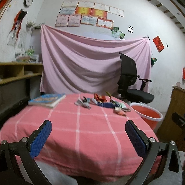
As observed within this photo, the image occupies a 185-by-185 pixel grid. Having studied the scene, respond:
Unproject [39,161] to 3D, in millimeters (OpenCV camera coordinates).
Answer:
(-164, 218, 174)

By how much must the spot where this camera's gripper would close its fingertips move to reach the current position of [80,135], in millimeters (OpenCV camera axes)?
(-23, 77, 88)

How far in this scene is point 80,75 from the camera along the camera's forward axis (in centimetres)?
122.3

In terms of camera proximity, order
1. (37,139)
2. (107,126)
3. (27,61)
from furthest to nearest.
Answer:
(27,61), (107,126), (37,139)

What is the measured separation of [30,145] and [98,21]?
1612 mm

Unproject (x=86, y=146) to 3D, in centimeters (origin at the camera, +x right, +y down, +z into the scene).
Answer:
(-1.3, 13.4, 18.8)

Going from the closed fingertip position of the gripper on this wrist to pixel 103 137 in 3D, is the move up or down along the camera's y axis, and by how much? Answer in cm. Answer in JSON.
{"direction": "down", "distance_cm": 8.5}

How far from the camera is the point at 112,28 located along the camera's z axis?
1.16 m

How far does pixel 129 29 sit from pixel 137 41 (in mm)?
257

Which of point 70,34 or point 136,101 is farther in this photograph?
point 70,34

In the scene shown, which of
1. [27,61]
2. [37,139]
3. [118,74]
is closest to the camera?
[37,139]

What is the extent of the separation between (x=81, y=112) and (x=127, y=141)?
8.09 inches

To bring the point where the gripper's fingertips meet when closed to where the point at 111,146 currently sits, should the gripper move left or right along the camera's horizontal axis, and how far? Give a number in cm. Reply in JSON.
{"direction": "right", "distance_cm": 6.0}

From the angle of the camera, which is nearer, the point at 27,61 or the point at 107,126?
the point at 107,126

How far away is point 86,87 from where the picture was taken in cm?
127.0

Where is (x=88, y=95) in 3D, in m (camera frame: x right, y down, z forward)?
(-0.024, 0.018, 0.585)

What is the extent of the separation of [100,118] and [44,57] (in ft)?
3.77

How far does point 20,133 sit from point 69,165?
18.1 centimetres

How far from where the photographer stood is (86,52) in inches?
46.12

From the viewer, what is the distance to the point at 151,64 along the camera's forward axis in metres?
1.36

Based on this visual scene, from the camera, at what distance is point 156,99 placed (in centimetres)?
162.7

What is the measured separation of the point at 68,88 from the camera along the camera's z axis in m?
1.23

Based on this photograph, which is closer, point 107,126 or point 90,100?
point 107,126

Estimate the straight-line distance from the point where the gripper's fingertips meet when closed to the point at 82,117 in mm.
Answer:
186

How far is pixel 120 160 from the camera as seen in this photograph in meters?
0.16

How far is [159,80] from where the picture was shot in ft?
4.98

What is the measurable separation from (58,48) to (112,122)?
1.19 metres
